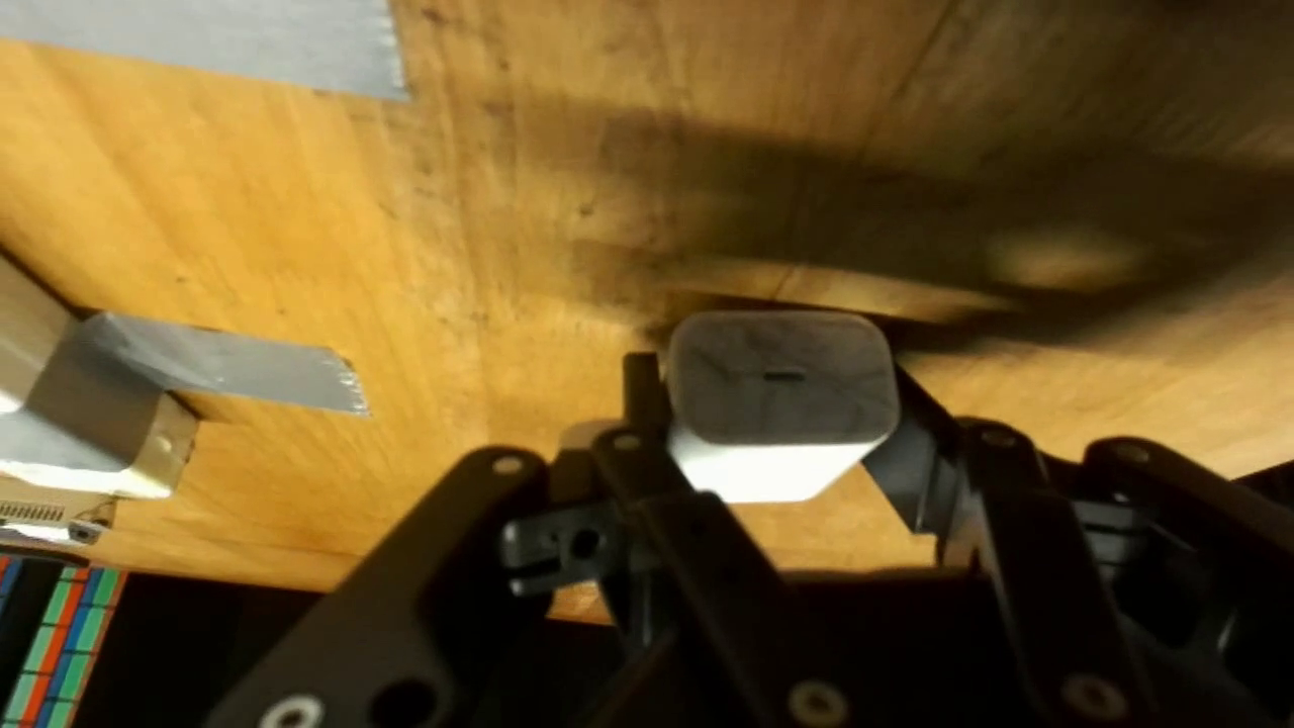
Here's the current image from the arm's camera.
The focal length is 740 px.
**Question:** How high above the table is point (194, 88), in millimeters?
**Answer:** 0

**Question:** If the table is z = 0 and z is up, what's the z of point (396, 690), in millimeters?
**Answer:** 79

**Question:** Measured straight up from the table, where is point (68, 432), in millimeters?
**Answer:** 28

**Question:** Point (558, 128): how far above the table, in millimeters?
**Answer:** 0

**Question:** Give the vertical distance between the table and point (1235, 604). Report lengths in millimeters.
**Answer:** 57

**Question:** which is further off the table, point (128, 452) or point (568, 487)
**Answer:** point (568, 487)

